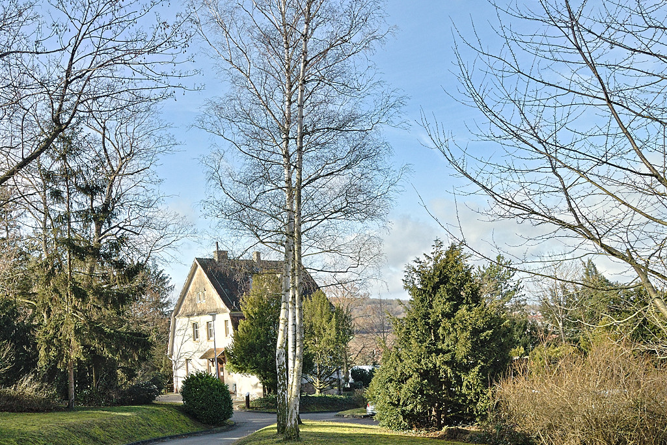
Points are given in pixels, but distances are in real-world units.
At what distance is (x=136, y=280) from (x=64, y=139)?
12563mm

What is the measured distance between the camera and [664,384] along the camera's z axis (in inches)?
581

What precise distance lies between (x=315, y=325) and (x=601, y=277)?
3469 cm

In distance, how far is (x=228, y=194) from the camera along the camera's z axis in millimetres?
15082

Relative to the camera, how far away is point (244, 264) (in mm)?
15930

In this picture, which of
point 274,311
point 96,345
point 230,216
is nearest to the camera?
point 230,216

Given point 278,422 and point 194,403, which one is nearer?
point 278,422

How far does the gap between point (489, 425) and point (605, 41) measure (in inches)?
507

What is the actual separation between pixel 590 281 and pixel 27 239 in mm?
24135

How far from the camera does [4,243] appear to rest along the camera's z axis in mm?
27910

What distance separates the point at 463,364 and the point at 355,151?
8113mm

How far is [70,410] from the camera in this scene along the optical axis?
25282 millimetres

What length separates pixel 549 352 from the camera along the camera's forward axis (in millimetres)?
19941

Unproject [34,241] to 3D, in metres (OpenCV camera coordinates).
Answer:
(-12.97, 0.83, 27.07)

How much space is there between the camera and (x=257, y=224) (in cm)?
1539

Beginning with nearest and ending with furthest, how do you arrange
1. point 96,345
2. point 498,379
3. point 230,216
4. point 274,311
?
point 230,216 < point 498,379 < point 96,345 < point 274,311

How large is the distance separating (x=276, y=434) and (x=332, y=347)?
2641 centimetres

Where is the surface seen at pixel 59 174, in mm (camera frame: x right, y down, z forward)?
(-11752, -2076, 26802)

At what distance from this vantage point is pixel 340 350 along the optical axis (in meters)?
44.5

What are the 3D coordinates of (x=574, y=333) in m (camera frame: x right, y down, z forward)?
(11.00, 5.07, 30.37)

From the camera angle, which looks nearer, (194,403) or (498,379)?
(498,379)

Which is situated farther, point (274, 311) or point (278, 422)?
point (274, 311)

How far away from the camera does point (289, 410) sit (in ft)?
51.2
